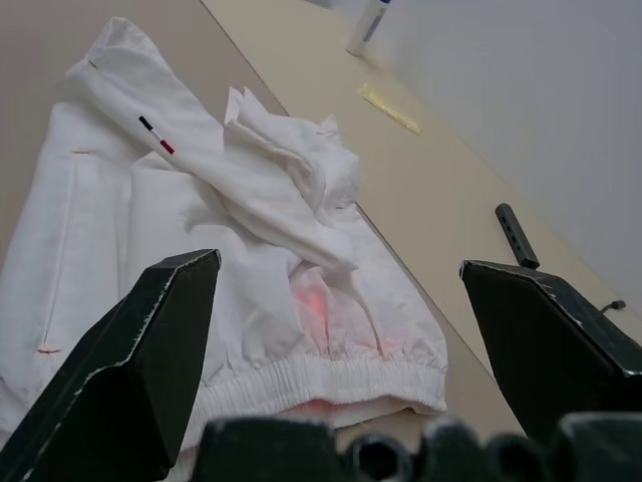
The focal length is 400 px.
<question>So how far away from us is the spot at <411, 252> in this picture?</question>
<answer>Around 36.3 cm.</answer>
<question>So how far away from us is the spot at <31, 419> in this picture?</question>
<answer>Around 5.3 cm.</answer>
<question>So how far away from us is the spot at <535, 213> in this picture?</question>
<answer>Around 61.2 cm.</answer>
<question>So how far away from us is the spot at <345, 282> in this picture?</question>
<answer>Around 26.5 cm.</answer>
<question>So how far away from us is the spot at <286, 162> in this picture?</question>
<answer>Around 29.4 cm.</answer>
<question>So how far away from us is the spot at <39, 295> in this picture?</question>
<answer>Around 16.6 cm.</answer>
